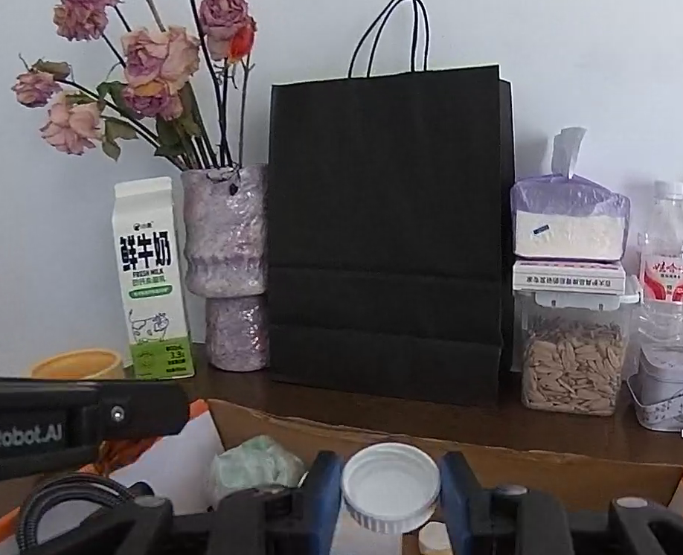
From the surface at (x=236, y=17) to the surface at (x=227, y=475) it is 41 centimeters.
From the surface at (x=559, y=539) to the surface at (x=483, y=59) it is 59 centimeters.
From the surface at (x=110, y=88) to the surface at (x=459, y=163) it is 43 centimeters.
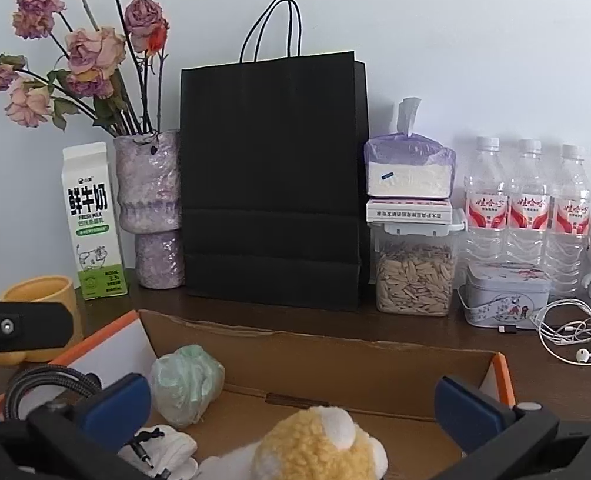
From the surface at (x=452, y=142) to the surface at (x=573, y=357) it is 33 centimeters.
From the surface at (x=251, y=373) to the surface at (x=584, y=385) it is 33 centimeters.
From the surface at (x=506, y=198) to the surface at (x=92, y=273) it is 60 centimeters.
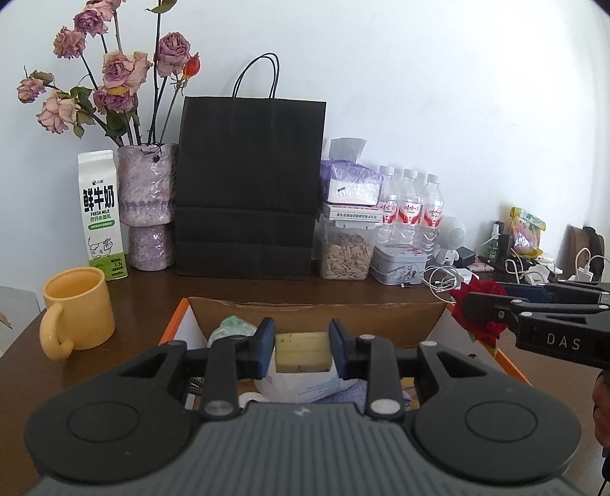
From the surface at (x=295, y=84) to the surface at (x=109, y=247) it is 48 centimeters.
From the surface at (x=215, y=234) to the surface at (x=374, y=49) it is 53 centimeters.
From the surface at (x=504, y=276) to the surface at (x=313, y=239) it is 54 centimeters.
